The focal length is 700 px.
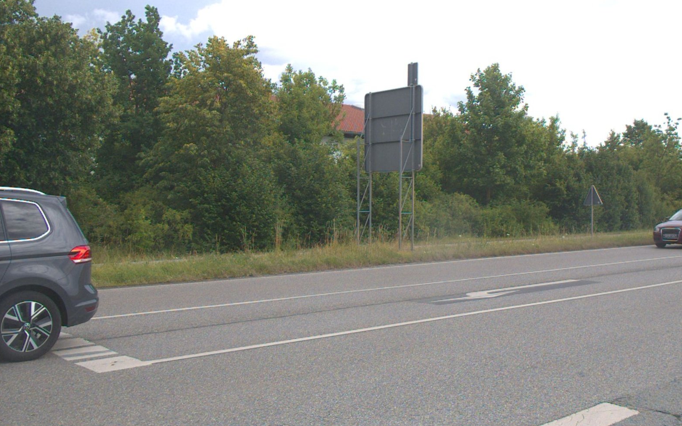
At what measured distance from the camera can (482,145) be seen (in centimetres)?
3506

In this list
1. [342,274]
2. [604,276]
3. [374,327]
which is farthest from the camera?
[342,274]

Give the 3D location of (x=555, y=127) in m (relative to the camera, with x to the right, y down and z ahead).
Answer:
(12.28, -4.68, 39.57)

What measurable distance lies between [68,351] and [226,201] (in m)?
16.8

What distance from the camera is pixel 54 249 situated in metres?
7.19

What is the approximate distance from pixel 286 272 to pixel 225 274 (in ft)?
5.12

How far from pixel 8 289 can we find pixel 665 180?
1843 inches

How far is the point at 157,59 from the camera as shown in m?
29.1

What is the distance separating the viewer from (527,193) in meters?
39.1

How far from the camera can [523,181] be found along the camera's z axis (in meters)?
36.2

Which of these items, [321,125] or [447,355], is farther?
[321,125]

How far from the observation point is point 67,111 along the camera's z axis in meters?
20.9

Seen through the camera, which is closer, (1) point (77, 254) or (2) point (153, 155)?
(1) point (77, 254)

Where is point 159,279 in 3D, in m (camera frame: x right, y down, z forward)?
(-3.74, 1.31, 14.64)

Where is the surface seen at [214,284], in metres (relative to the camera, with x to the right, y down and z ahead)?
(-2.59, 1.39, 14.53)

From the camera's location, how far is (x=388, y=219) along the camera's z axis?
28.6m

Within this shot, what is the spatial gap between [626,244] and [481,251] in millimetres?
8293

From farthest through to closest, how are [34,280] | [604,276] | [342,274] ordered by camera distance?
[342,274] → [604,276] → [34,280]

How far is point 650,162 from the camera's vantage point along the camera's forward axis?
4572 centimetres

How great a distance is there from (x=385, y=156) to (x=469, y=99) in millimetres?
15290

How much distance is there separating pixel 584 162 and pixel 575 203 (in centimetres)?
308

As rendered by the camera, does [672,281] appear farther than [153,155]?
No

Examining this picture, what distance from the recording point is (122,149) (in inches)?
1212
